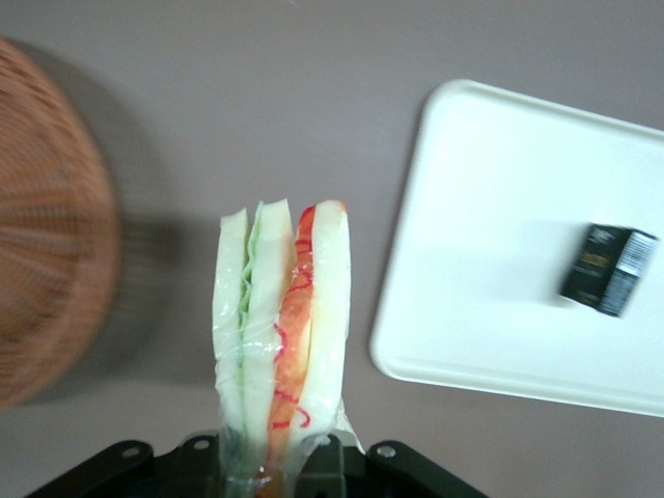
Q: Can you tell if the sandwich located at <282, 331> is closer to the camera than point <487, 259>? Answer yes or no.
A: Yes
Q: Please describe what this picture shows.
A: The picture shows a sandwich in clear wrapping near a black gripper, with a round woven wicker item on the left and a white tray holding a small black box on the right, all over a plain grey surface.
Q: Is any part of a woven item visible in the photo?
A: Yes, one is partly visible.
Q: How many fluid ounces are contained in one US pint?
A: One US pint contains 16 US fluid ounces.
Q: depth from camera for point <78, 58>
Roughly is fine.
A: About 0.31m
Q: is point <59, 240> nearer to camera compared to point <570, 424>
Answer yes or no.
A: Yes
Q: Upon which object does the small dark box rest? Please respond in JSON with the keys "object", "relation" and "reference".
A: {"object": "small dark box", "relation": "on", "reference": "white tray"}
Q: Please determine whether point <229, 446> is closer to the camera than point <472, 88>. Answer yes or no.
A: Yes
